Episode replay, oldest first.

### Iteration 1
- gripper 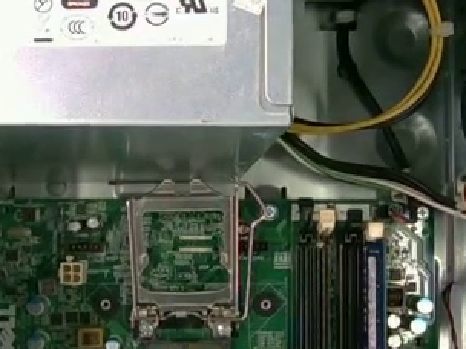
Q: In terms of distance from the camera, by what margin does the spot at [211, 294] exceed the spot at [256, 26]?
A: Roughly 5.0 in farther from the camera.

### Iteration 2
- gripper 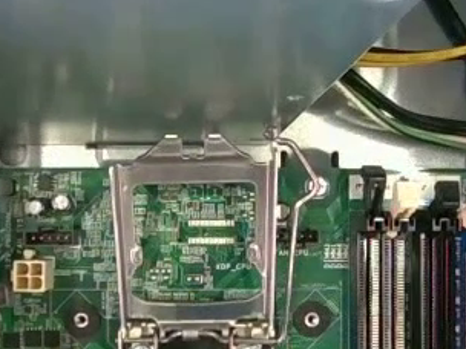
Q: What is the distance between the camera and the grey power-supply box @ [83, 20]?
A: It's about 3.2 in away.
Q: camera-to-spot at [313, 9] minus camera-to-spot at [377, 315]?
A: That's about -4.6 in.
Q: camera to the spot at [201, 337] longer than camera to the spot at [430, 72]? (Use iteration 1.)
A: Yes.
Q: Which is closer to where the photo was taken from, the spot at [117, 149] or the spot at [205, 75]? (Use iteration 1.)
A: The closer one is the spot at [205, 75].
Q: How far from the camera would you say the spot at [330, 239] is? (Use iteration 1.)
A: That's 11.2 in.
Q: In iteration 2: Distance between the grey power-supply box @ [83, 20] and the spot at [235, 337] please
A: My estimate is 5.2 in.
